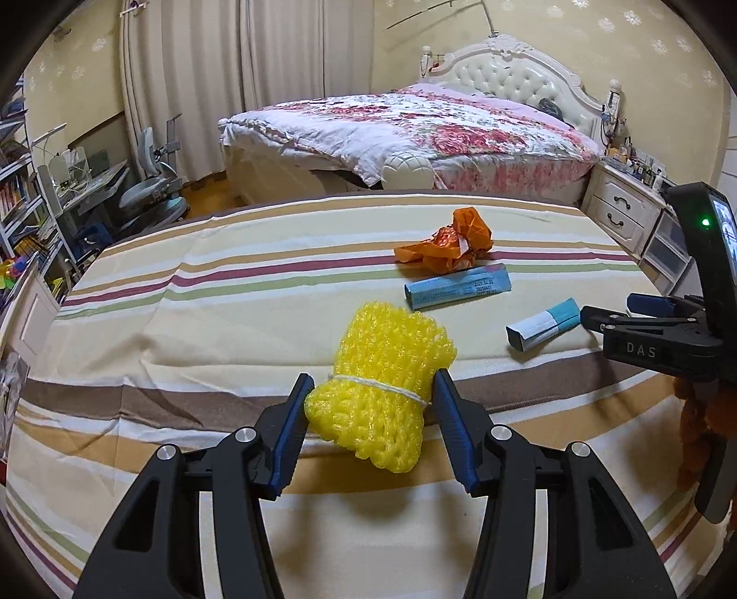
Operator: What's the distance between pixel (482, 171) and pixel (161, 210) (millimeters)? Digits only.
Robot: 2088
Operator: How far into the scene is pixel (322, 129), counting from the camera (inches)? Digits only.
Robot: 23.1
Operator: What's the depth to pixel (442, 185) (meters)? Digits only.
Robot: 0.497
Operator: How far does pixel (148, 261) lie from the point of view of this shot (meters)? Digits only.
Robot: 0.252
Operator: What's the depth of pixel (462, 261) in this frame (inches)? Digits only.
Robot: 8.0
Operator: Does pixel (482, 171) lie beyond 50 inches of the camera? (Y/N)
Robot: N
